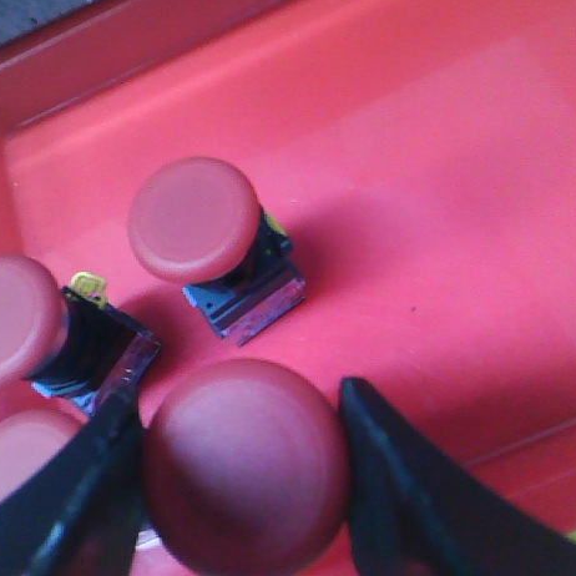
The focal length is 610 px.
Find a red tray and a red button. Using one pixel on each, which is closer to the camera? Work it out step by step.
Red tray: pixel (435, 132), depth ~ 24.6 cm
Red button: pixel (195, 213), depth ~ 17.3 cm
Comparison: 17.3 < 24.6
Answer: red button
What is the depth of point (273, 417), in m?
0.105
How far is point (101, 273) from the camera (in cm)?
26.0
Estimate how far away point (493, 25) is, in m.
0.259
